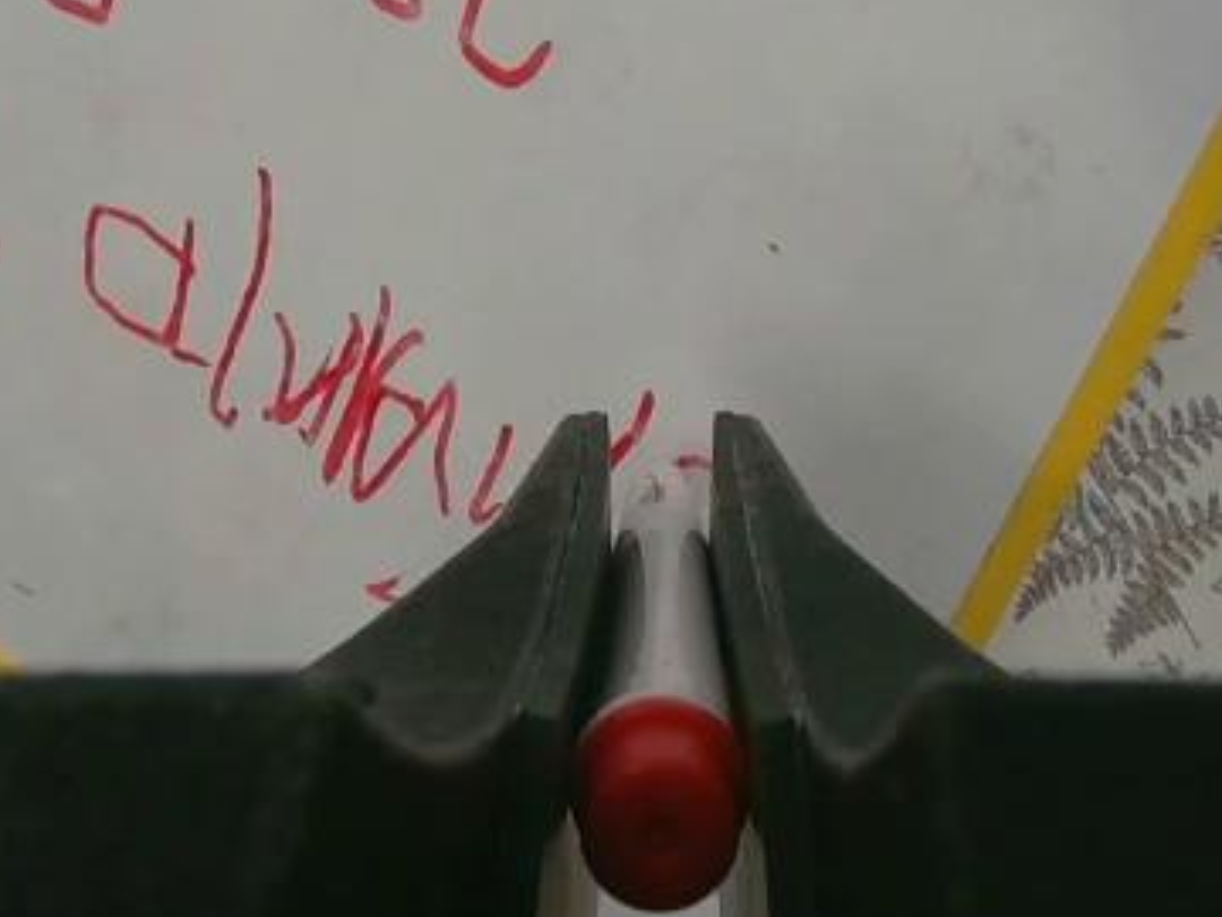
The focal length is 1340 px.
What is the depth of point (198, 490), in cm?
24.5
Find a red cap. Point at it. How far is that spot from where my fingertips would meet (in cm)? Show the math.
Where the fingertips would meet: at (667, 444), depth ~ 14.9 cm
Red cap: at (660, 765), depth ~ 7.9 cm
Ahead = object depth - fingertip depth = 7.9 - 14.9 = -7.0 cm
Right of the fingertips ~ 0.0 cm
Down from the fingertips ~ 1.0 cm
Straight-line distance = sqrt(ahead**2 + right**2 + down**2) = sqrt((-7.0)**2 + 0.0**2 + 1.0**2) = 7.1 cm
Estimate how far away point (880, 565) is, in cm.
19.6
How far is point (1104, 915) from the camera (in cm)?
3.1
